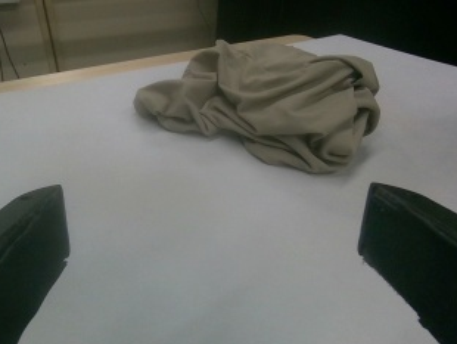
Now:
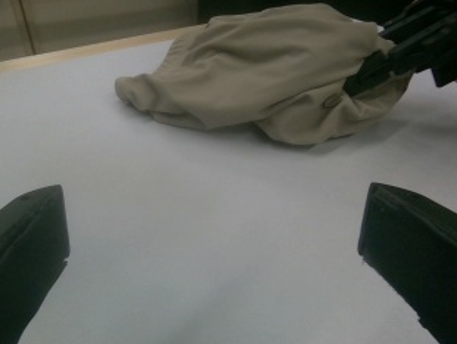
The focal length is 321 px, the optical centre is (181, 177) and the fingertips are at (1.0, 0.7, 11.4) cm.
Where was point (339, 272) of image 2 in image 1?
[343, 279]
